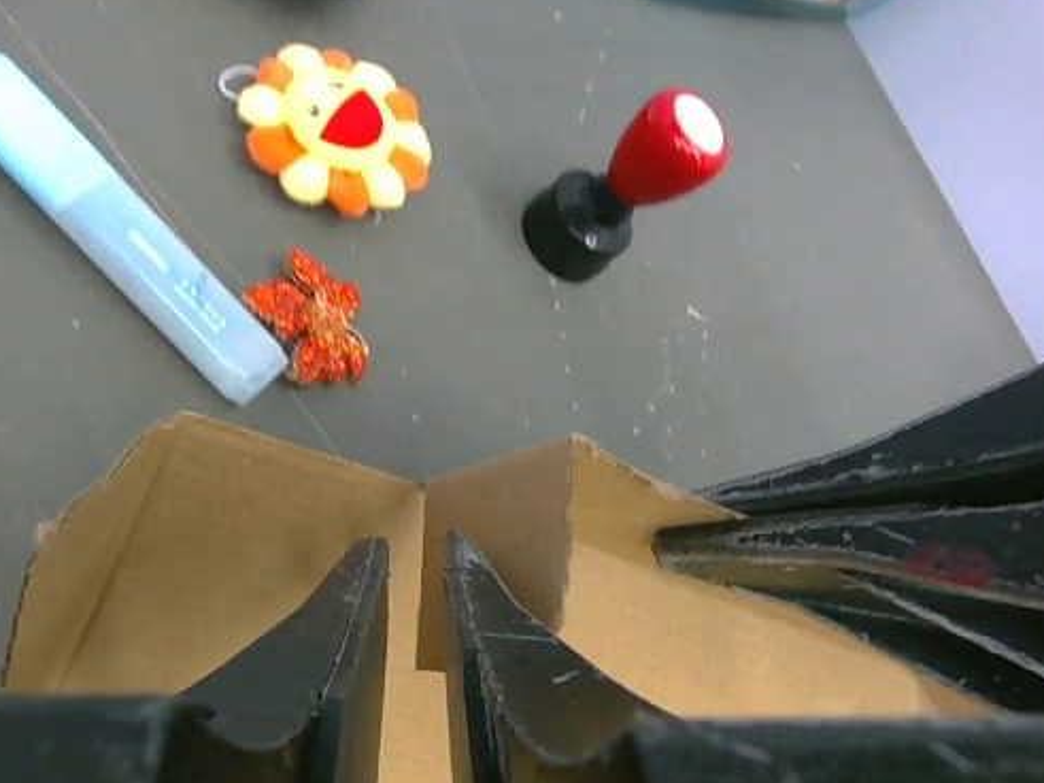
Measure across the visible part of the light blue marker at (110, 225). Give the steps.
Actual size ≈ 2.2 cm
Edge pixels: (83, 252), (139, 197)
Size in pixels = √((139 − 83)² + (252 − 197)²) = 78 px
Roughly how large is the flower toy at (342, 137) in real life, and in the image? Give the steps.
Actual size ≈ 6.5 cm
Edge pixels: (262, 62), (405, 196)
Size in pixels = √((405 − 262)² + (196 − 62)²) = 196 px
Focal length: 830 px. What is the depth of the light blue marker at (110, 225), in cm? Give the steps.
Depth = focal length × actual size / size in pixels = 830 × 2.2 / 78 = 23.4 cm
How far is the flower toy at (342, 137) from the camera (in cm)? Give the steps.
Depth = focal length × actual size / size in pixels = 830 × 6.5 / 196 = 27.5 cm
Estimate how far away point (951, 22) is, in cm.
56.9
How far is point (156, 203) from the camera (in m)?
0.255
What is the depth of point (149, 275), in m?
0.229
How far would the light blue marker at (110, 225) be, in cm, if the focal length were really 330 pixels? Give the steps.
Depth = focal length × actual size / size in pixels = 330 × 2.2 / 78 = 9.3 cm
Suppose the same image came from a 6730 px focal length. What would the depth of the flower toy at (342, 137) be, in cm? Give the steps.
Depth = focal length × actual size / size in pixels = 6730 × 6.5 / 196 = 223.2 cm
